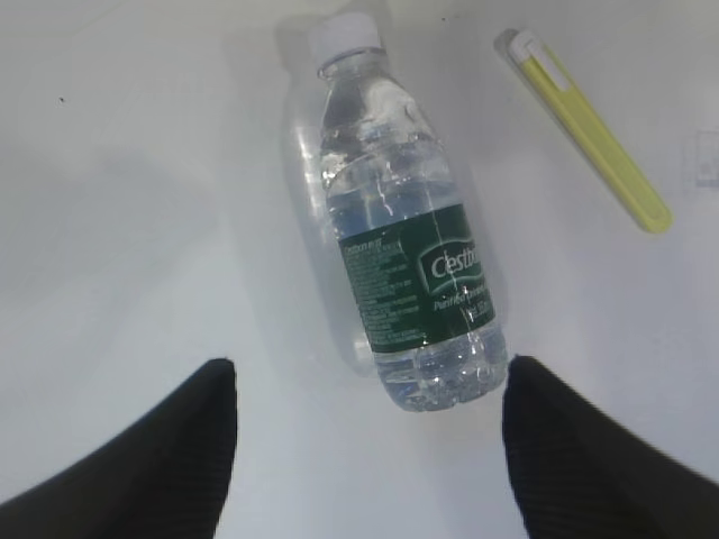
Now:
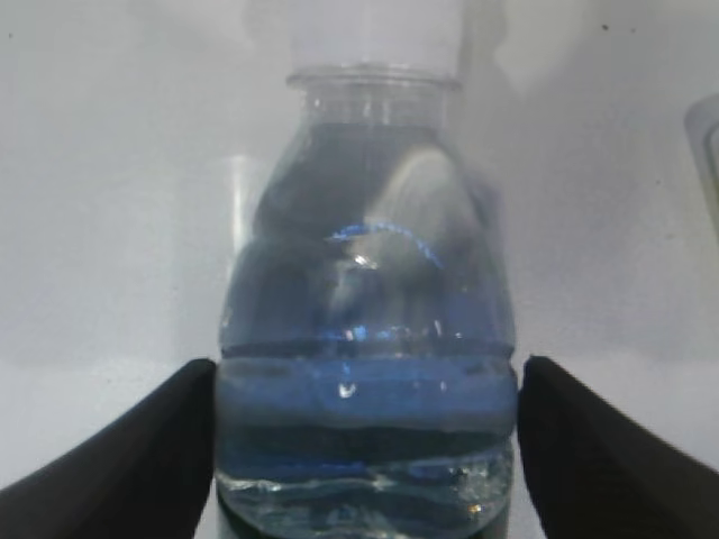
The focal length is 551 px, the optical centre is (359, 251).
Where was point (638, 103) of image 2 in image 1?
[468, 46]
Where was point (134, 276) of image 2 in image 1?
[267, 198]
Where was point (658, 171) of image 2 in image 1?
[489, 73]
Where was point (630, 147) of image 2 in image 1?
[472, 66]
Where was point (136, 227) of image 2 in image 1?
[261, 174]
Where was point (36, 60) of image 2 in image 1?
[197, 111]
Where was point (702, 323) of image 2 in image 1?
[539, 136]
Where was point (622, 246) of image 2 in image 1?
[487, 111]
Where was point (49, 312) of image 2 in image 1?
[232, 228]
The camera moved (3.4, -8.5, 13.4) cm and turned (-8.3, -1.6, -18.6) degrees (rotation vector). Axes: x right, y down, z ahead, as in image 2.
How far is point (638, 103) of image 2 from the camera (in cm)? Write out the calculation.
Same point in image 1: (468, 46)
Lens distortion: small
Without the rotation = (468, 46) rotated by (8.3, 1.6, 18.6) degrees = (569, 2)
Parallax in y = 2 − 103 = -101 px
Pixels from centre = 2 − 251 = -249 px
Depth = (focal length × move down − pixels from centre × move ahead) ÷ parallax = (551 × (-8.5) − (-249) × 13.4) ÷ (-101) = (-4683.5 − (-3336.6)) ÷ (-101) = -1346.9 ÷ (-101) = 13.3 cm
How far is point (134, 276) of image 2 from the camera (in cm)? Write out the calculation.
Same point in image 1: (267, 198)
Lens distortion: small
Without the rotation = (267, 198) rotated by (8.3, 1.6, 18.6) degrees = (315, 92)
Parallax in y = 92 − 276 = -184 px
Pixels from centre = 92 − 251 = -159 px
Depth = (focal length × move down − pixels from centre × move ahead) ÷ parallax = (551 × (-8.5) − (-159) × 13.4) ÷ (-184) = (-4683.5 − (-2130.6)) ÷ (-184) = -2552.9 ÷ (-184) = 13.9 cm
